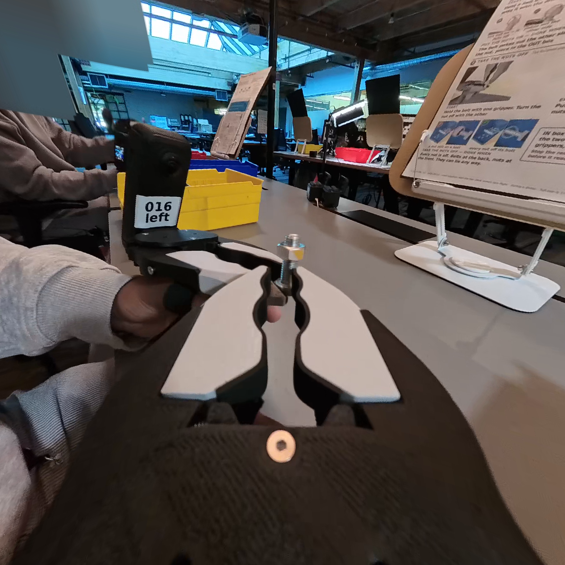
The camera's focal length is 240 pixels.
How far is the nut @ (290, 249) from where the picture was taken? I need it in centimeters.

13.5

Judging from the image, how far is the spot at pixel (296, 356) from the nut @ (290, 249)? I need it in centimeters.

7.3

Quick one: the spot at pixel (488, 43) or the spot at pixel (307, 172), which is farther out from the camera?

spot at pixel (307, 172)

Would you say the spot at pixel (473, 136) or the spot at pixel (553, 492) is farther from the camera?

spot at pixel (473, 136)

